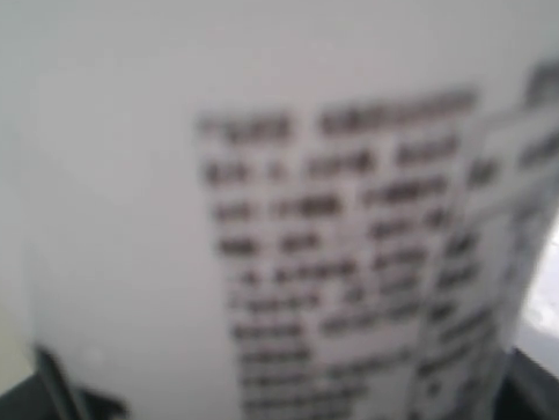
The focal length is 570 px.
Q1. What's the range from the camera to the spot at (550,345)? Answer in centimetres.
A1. About 17.4 centimetres.

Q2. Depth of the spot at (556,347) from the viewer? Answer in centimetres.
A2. Roughly 17.3 centimetres from the viewpoint.

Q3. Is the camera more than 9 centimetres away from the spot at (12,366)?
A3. Yes

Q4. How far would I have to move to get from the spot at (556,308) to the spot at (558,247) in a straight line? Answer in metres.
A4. 0.033 metres or so.

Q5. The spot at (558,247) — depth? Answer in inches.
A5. The depth is 8.3 inches.

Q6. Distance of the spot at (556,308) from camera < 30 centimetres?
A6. Yes

